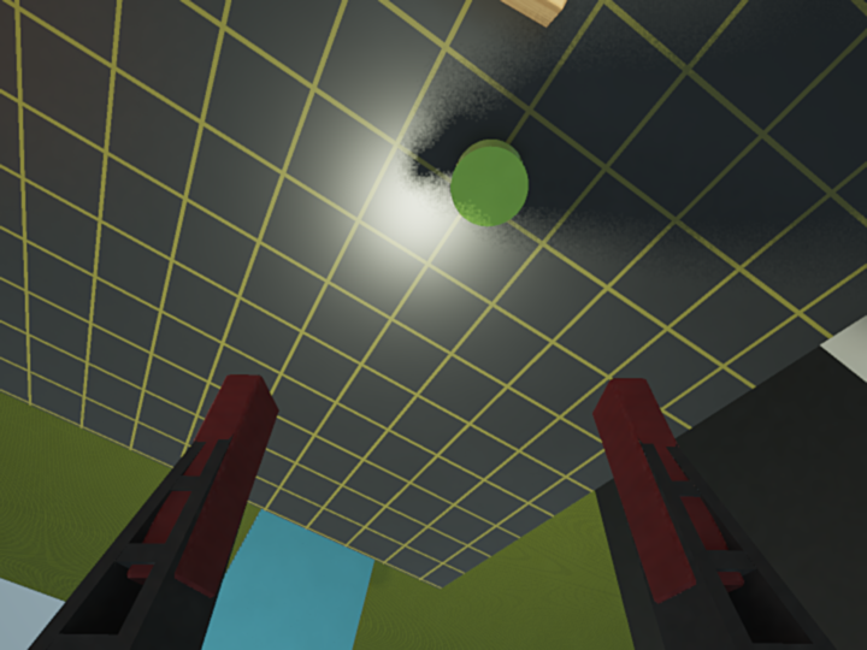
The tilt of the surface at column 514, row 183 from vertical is 90°.
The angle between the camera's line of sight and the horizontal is 57°.
